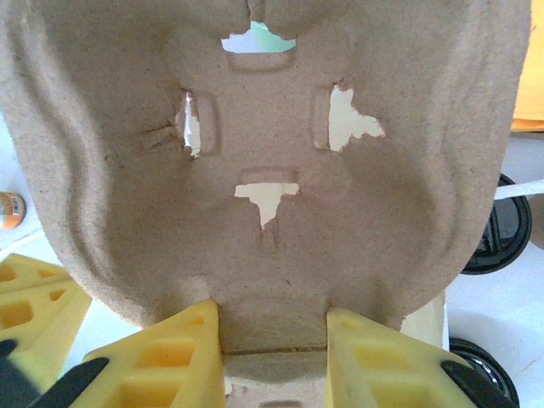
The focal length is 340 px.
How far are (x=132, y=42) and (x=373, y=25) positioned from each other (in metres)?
0.060

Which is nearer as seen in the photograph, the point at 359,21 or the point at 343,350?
the point at 343,350

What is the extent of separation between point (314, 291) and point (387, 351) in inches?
0.88

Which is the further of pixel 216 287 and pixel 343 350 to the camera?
pixel 216 287

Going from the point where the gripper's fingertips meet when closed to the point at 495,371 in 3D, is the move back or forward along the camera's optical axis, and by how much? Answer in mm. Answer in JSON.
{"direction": "forward", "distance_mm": 218}

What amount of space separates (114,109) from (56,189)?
0.022 metres

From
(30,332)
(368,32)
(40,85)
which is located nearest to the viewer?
(40,85)

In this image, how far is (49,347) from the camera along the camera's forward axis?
11.8cm

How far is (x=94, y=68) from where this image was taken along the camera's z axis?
73 millimetres

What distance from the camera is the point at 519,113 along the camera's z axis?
1.058 ft

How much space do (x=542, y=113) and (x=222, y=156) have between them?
35.5 cm

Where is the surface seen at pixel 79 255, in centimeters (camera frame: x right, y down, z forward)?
(-4.5, 1.2, 7.9)

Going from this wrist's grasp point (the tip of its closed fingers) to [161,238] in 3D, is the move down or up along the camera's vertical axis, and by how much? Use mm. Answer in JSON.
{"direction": "up", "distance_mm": 24}

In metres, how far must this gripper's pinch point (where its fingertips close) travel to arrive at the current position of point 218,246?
0.028

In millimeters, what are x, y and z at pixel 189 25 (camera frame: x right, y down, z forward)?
(-22, -48, 89)

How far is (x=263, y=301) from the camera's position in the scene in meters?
0.086

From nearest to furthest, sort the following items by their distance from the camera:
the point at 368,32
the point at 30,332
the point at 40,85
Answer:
the point at 40,85 → the point at 368,32 → the point at 30,332

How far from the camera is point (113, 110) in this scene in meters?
0.076

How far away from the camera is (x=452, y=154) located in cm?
7.4

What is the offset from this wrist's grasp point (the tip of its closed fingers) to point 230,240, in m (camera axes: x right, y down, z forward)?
(-0.013, -0.023, 0.006)

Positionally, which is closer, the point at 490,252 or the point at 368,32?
the point at 368,32

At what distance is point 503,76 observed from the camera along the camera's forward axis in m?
0.067

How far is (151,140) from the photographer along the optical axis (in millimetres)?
89

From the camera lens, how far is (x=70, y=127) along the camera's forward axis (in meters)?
0.069

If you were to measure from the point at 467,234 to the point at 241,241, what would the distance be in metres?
0.059

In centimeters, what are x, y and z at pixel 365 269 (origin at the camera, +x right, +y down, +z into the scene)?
(2.6, 1.8, 9.1)

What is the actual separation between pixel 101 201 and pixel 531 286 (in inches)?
16.78
